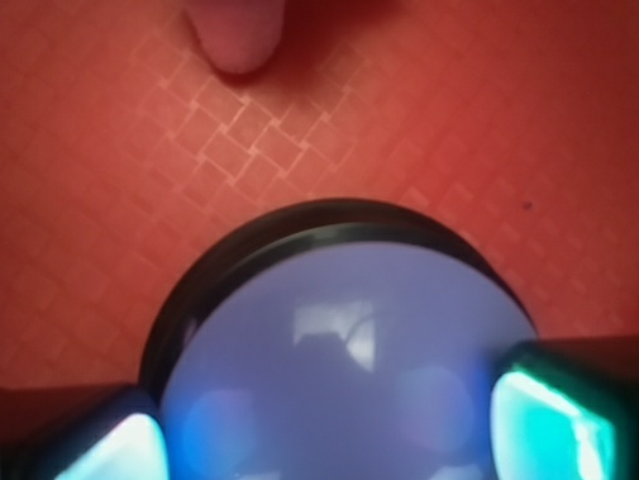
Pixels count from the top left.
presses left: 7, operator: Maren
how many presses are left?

7 presses

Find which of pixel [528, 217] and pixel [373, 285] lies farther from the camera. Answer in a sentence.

Looking at pixel [528, 217] and pixel [373, 285], the one further back is pixel [528, 217].

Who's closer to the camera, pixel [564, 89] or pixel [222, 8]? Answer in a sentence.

In this photo, of pixel [564, 89] and pixel [222, 8], the one closer to the camera is pixel [222, 8].

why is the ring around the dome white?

It isn't, the ring is black.

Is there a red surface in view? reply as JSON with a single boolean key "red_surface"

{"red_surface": true}

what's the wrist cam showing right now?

A glossy purple dome in a black round base sits on a red woven-pattern surface, with a gripper finger glowing at each lower corner and a blurry pinkish thing at the top edge.

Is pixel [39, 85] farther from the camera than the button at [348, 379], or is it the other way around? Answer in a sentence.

Between pixel [39, 85] and the button at [348, 379], the greater distance from the camera belongs to pixel [39, 85].

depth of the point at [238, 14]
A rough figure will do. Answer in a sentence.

In camera coordinates, the point at [238, 14] has a depth of 8 cm.

